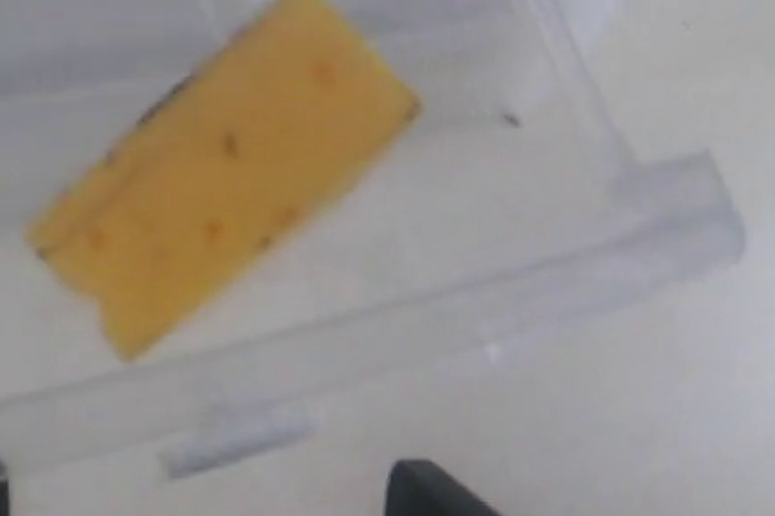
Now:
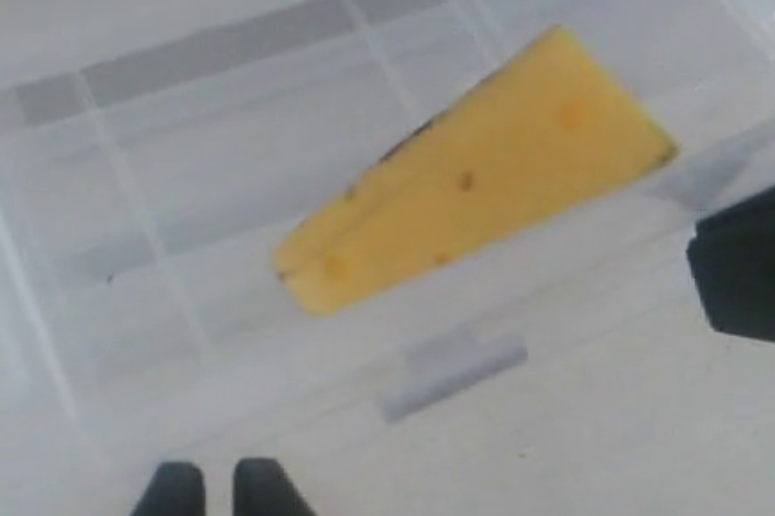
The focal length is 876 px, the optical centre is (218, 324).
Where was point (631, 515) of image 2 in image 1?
[381, 435]
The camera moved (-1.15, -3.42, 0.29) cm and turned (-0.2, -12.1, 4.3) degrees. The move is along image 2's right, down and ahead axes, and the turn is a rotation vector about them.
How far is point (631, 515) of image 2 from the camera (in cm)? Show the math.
Same point in image 1: (381, 435)
Lens distortion: small
Without the rotation = (381, 435) rotated by (0.2, 12.1, -4.3) degrees = (592, 419)
Disparity in y = 419 - 515 = -96 px
Pixels from centre = 419 - 324 = 95 px
Depth = (focal length × move down - pixels from centre × move ahead) / disparity = (876 × (-3.42) - 95 × 0.29) / (-96) = (-2995.92 - 27.55) / (-96) = -3023.47 / (-96) = 31.5 cm
